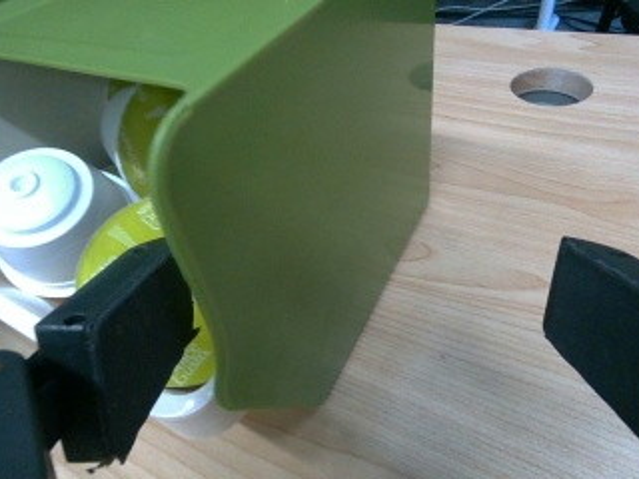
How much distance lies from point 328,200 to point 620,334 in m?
0.07

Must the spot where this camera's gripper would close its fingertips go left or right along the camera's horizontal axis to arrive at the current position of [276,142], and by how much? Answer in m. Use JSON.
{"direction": "left", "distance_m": 0.019}

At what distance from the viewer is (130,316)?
65 mm

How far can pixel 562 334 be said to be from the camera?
88 millimetres

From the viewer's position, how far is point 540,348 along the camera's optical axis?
0.16 metres

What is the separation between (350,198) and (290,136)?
1.65 inches

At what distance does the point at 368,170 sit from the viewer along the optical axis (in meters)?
0.14

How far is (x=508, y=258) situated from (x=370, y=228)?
0.08 meters

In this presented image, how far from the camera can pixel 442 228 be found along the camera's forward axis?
212mm

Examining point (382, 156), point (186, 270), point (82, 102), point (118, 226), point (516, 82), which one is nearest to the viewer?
point (186, 270)

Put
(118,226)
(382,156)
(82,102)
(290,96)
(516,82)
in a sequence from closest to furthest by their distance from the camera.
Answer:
1. (290,96)
2. (118,226)
3. (382,156)
4. (82,102)
5. (516,82)

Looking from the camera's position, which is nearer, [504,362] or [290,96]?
[290,96]

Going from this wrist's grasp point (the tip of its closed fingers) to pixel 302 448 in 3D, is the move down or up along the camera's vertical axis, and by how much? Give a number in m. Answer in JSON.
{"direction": "down", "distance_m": 0.065}

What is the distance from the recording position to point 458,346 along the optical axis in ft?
0.56

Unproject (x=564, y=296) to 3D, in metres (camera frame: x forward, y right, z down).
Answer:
(0.086, 0.049, 0.011)

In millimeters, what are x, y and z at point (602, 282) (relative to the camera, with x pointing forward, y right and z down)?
(77, 51, 8)

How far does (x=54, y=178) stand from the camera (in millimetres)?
138

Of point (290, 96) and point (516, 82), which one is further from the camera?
point (516, 82)

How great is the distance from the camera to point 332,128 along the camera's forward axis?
111mm

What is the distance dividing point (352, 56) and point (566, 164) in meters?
0.17

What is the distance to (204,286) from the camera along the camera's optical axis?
7.3 cm

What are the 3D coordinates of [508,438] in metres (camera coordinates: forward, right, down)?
(0.144, 0.064, 0.067)

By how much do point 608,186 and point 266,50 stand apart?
204 millimetres

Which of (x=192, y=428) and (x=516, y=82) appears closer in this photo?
(x=192, y=428)

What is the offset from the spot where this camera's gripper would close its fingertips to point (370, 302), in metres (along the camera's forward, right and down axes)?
(0.066, 0.011, 0.017)

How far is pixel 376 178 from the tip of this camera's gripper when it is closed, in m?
0.05
